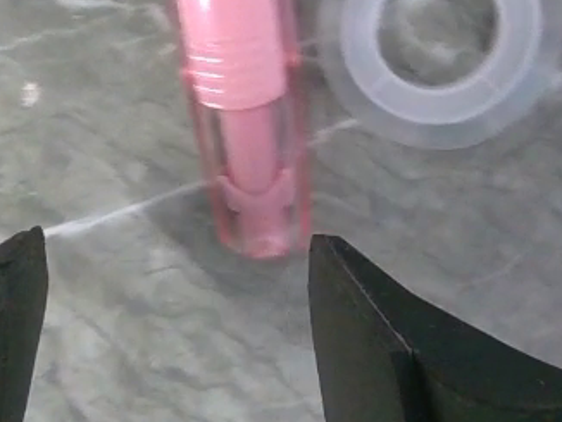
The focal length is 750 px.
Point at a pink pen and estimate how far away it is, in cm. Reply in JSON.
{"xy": [238, 57], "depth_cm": 15.3}
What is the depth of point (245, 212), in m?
0.167
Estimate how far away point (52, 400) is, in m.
0.199
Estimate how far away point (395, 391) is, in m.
0.081
